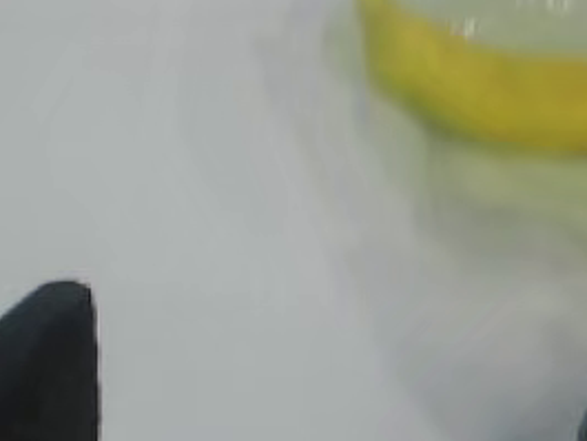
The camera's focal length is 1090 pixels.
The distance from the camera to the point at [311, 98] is 454 millimeters.
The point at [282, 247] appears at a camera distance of 415 millimeters.
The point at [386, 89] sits 454 millimeters from the camera.
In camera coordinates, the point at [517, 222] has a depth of 412 millimeters.
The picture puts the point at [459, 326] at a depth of 391 millimeters.
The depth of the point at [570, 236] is 407 millimeters.
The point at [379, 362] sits 386 millimeters from the camera.
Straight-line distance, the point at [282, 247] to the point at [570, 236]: 108 millimeters.
